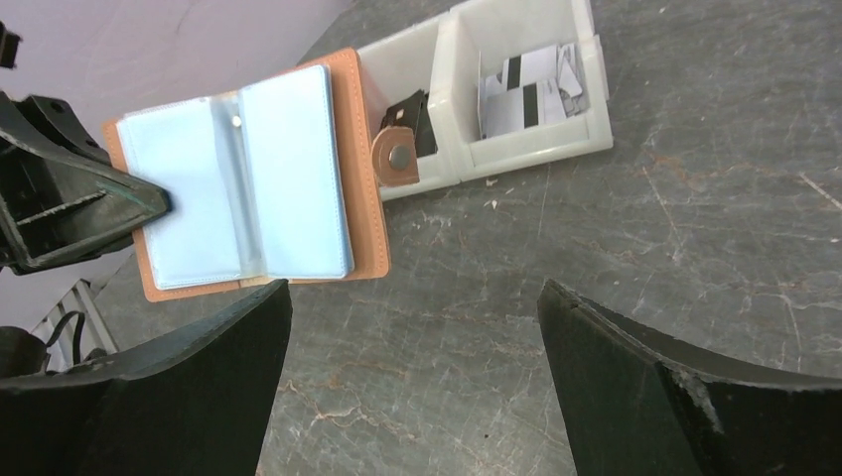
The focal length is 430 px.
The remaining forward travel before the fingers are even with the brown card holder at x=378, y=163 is 2.8 inches.
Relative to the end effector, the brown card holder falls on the left.
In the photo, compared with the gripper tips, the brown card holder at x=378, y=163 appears higher.
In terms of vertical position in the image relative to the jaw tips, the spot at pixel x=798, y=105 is further up.
